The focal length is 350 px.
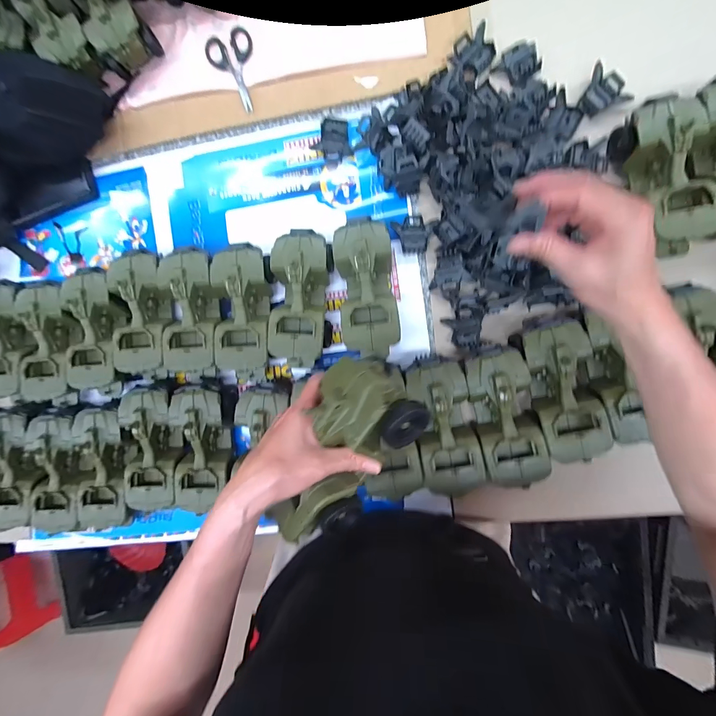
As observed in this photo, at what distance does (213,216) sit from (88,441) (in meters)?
0.39

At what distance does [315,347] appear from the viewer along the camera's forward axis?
48.9 cm

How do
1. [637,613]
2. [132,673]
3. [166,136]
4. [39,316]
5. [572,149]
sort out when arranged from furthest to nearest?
[637,613], [166,136], [39,316], [572,149], [132,673]

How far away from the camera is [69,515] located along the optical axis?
52.9 centimetres

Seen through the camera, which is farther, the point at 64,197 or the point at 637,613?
the point at 637,613

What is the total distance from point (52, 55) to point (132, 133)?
123mm

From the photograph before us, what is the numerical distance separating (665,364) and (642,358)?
0.02 metres

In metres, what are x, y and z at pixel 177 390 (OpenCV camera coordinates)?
(-0.266, 0.048, 0.525)

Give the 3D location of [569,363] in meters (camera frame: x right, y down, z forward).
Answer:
(0.255, 0.007, 0.430)

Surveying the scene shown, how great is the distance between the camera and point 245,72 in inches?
21.81

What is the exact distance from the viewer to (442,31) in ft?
1.69

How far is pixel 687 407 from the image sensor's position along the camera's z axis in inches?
10.55

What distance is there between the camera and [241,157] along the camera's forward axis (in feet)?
1.86

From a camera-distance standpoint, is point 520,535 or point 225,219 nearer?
point 225,219

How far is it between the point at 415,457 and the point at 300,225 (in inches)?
15.46

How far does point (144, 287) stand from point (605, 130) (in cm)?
68.3

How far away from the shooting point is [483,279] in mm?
499

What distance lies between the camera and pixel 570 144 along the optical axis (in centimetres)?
48.3

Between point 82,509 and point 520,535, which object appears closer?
point 82,509

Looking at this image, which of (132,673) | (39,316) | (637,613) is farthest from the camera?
(637,613)

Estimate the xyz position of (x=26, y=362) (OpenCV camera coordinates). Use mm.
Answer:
(-500, 7, 535)

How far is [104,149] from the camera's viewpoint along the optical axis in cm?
59.4

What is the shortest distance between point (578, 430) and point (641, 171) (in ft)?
1.14
